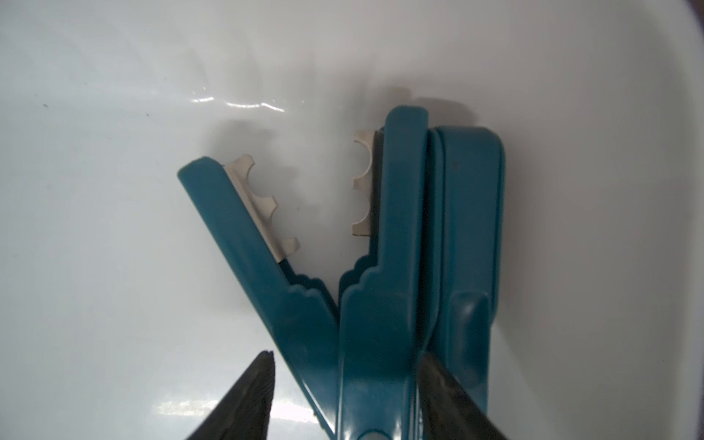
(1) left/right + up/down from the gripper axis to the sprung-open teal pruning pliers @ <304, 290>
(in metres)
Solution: left 0.016 metres; up 0.022 metres
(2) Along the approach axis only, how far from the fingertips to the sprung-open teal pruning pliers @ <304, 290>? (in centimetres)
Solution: about 1.3 centimetres
